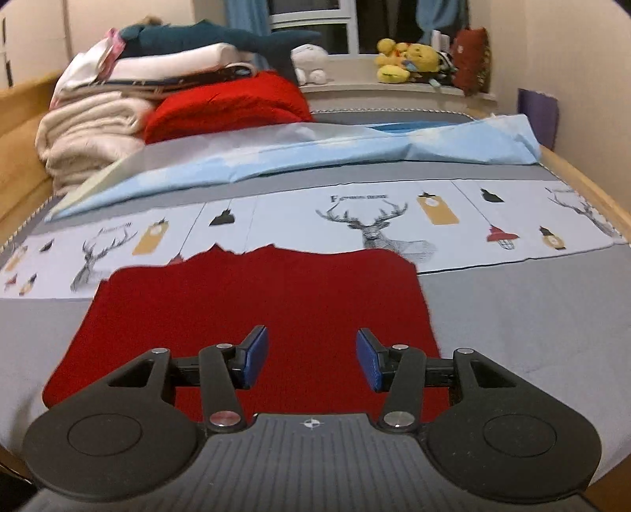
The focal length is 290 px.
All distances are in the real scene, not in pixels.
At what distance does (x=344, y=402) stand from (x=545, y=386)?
0.810 feet

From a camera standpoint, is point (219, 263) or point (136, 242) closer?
point (219, 263)

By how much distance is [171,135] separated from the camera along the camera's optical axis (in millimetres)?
810

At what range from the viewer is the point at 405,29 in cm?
152.7

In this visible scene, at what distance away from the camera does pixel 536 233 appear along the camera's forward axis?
47.0cm

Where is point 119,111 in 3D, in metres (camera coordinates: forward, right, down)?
(0.784, -0.689, -0.546)

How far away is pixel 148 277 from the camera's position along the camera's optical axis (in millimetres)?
459

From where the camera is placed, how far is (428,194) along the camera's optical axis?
1.980ft

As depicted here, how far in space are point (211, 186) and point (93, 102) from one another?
66.3 cm

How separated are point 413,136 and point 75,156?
1212 millimetres

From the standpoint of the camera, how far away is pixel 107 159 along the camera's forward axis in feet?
2.64

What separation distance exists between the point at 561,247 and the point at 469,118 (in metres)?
0.99

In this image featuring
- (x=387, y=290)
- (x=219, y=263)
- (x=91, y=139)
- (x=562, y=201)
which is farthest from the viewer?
(x=91, y=139)

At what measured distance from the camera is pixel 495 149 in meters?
0.74

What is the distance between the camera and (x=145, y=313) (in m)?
0.40

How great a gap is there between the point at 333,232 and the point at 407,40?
1.96 m

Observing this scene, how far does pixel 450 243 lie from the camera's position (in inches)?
18.51

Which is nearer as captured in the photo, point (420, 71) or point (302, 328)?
point (302, 328)

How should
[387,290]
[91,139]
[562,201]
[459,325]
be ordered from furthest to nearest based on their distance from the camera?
1. [91,139]
2. [562,201]
3. [387,290]
4. [459,325]

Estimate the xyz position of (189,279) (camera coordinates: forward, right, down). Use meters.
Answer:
(0.449, -0.198, 0.024)

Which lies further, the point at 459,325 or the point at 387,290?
the point at 387,290

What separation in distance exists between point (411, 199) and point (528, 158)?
543 millimetres

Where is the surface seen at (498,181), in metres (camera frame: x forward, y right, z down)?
(0.641, 0.486, -0.216)
